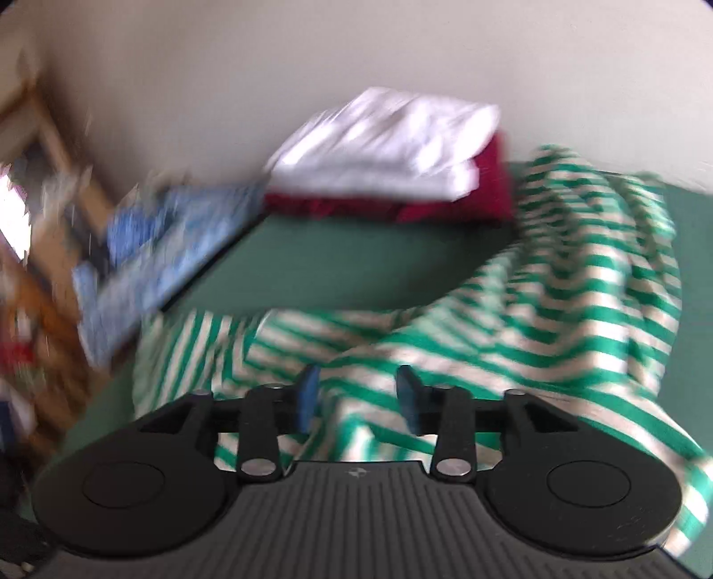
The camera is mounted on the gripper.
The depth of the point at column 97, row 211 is 87.8 cm.
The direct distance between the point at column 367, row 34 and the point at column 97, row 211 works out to 108.2 cm.
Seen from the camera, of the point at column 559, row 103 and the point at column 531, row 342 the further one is the point at column 559, row 103.
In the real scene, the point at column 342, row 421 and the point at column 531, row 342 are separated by 11.4 cm, point to point.
